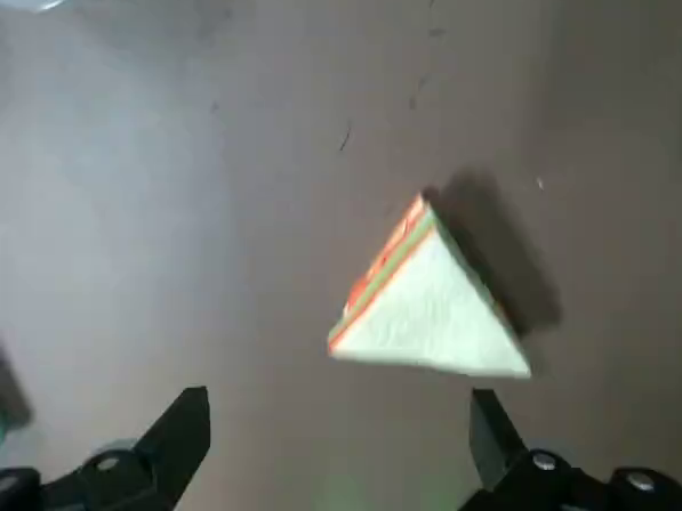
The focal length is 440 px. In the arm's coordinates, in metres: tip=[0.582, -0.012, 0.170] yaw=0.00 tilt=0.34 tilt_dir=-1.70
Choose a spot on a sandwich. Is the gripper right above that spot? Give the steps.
Sandwich: pixel (428, 299)
Where the gripper would land: (366, 209)
Offset right in the image ≈ 0.042 m
Offset up in the image ≈ -0.044 m
Image right, in the arm's axes = (cos(yaw), sin(yaw)) = (cos(0.00), sin(0.00)) = (1.000, 0.000)
Image up, in the arm's axes = (-sin(yaw), cos(yaw)) = (0.000, 1.000)
Move = offset right × image right + offset up × image up = 0.042 × (1.000, 0.000) + (-0.044) × (0.000, 1.000) = (0.042, -0.044) m
Goal = tip + move = (0.582, -0.012) + (0.042, -0.044) = (0.624, -0.056) m
Length of the move = √(0.042² + (-0.044)²) = 0.061 m
Lined up (within 0.02 m)? 0.061 ≥ 0.02, so no
